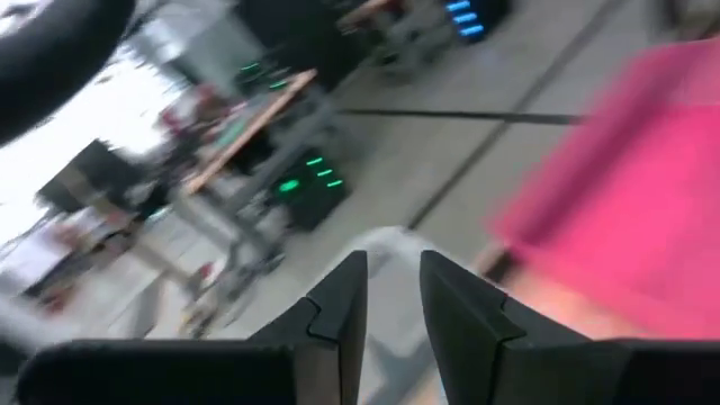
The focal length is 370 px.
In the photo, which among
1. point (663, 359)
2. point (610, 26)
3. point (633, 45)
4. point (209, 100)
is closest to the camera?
point (663, 359)

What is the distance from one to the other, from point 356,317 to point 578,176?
38.3 centimetres

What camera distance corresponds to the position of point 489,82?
2638 mm

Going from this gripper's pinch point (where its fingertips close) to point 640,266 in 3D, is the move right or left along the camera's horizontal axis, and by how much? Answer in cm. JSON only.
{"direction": "right", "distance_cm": 21.1}

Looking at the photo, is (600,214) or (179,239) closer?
(600,214)

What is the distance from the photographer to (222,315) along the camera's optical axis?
285.9cm

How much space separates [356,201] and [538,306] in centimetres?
241.1

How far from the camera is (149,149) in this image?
3222 mm

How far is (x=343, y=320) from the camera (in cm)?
6.5

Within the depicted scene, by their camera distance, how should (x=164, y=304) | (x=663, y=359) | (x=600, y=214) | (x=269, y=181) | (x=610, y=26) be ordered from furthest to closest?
(x=164, y=304)
(x=269, y=181)
(x=610, y=26)
(x=600, y=214)
(x=663, y=359)

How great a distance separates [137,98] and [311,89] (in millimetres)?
1784

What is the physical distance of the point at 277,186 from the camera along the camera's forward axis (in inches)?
107.99

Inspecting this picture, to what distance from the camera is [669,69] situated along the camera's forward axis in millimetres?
353

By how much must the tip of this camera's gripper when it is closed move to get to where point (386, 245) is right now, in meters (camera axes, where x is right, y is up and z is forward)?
(0.009, -0.013, 0.184)

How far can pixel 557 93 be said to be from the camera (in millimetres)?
2033

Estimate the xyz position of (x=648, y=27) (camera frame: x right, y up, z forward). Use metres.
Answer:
(1.515, 0.945, 1.910)

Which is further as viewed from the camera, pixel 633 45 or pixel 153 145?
pixel 153 145

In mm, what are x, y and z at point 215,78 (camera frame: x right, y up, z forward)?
(-1482, 1287, 3652)

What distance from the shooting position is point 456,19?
3.222m

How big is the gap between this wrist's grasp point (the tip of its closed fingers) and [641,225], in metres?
0.302

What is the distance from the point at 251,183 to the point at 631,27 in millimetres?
2577

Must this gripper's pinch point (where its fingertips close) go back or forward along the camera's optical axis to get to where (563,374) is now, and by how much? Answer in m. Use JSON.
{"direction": "back", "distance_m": 0.067}

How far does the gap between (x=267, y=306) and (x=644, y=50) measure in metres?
2.649

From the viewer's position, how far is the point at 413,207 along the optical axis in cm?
219.0

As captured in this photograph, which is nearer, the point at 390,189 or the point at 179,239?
the point at 390,189

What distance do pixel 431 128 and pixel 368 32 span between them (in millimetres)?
1409

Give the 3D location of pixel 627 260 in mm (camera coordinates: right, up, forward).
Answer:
(217, -45, 295)
